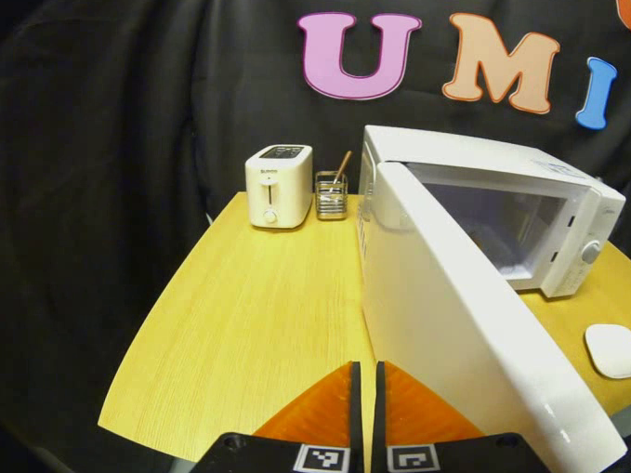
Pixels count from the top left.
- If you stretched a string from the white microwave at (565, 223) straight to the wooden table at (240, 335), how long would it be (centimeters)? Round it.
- Around 52 centimeters, point to point.
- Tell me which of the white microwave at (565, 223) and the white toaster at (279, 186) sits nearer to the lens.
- I'd say the white microwave.
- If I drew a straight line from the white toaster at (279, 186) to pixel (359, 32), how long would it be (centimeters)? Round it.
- My estimate is 51 centimeters.
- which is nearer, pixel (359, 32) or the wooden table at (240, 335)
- the wooden table at (240, 335)
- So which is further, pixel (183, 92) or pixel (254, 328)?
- It's pixel (183, 92).
